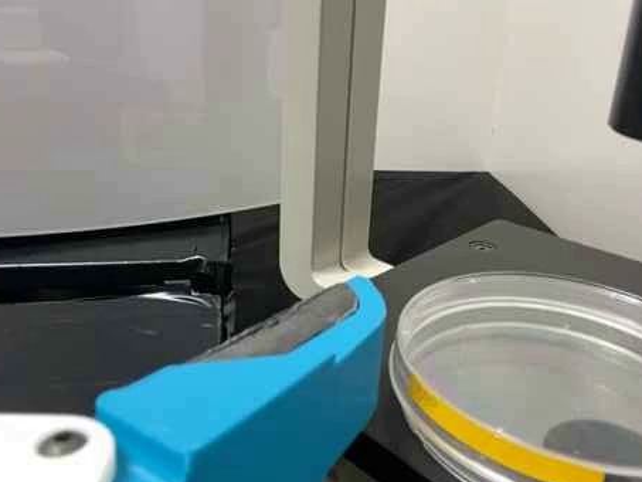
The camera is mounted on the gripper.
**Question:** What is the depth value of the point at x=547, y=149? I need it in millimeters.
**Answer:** 897 millimetres.

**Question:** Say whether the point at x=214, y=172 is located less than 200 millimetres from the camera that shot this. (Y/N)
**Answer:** N.

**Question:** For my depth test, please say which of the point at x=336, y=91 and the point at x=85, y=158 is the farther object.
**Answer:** The point at x=85, y=158.

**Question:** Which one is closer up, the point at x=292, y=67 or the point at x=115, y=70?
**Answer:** The point at x=292, y=67.

